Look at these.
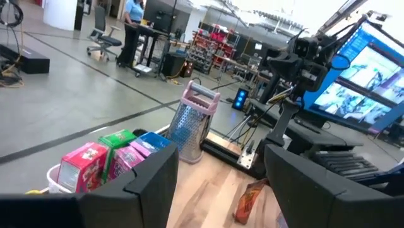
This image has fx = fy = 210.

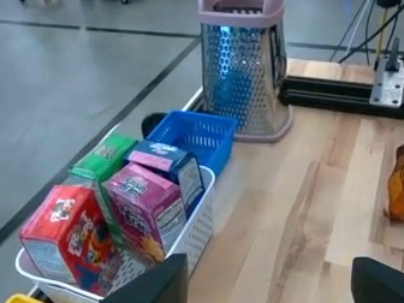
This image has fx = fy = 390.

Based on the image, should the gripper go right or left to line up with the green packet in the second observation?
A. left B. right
A
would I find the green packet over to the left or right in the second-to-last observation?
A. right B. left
B
